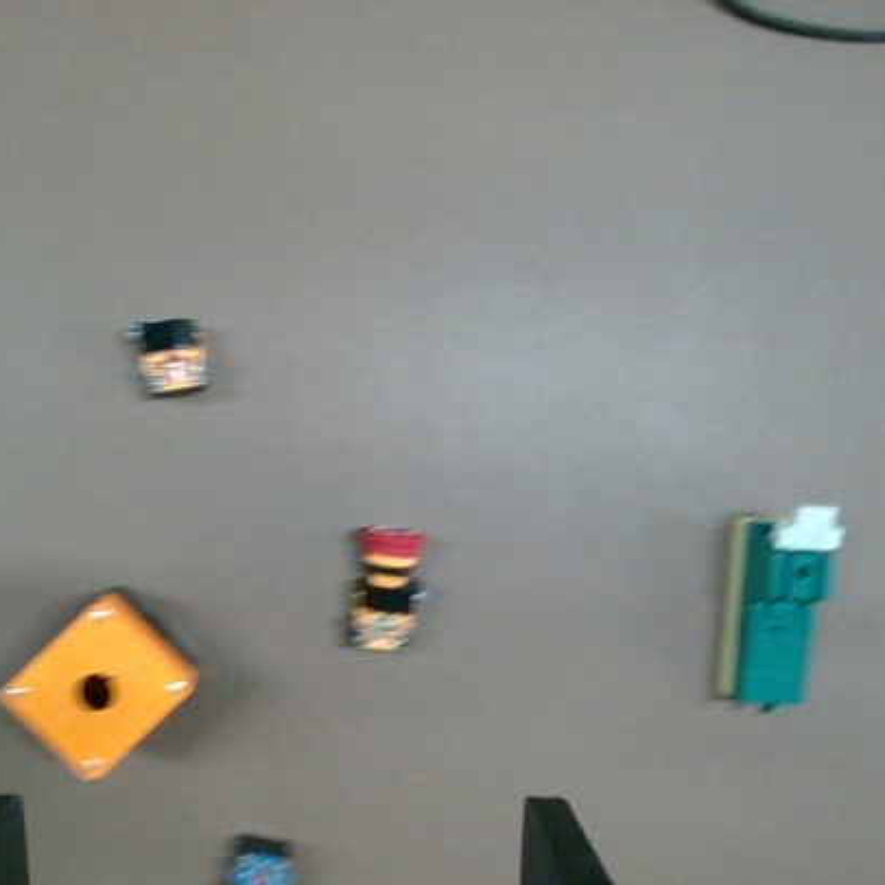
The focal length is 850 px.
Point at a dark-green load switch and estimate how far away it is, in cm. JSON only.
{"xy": [779, 558], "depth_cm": 52.4}
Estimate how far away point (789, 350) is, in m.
0.551
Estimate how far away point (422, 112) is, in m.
0.514
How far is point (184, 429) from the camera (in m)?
0.522
